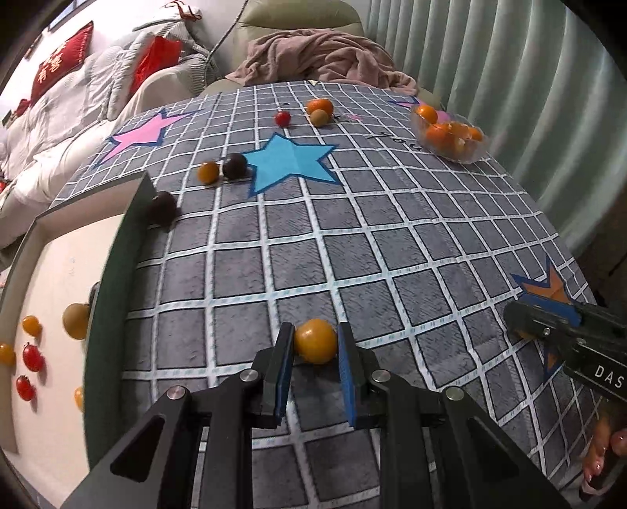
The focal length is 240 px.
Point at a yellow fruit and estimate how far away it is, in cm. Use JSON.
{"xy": [314, 338], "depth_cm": 10.9}
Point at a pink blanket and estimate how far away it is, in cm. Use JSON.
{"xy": [364, 64], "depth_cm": 64.0}
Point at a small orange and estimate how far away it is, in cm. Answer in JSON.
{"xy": [314, 105], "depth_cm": 29.0}
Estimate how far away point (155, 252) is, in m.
0.158
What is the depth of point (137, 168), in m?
0.233
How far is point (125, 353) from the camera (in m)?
0.111
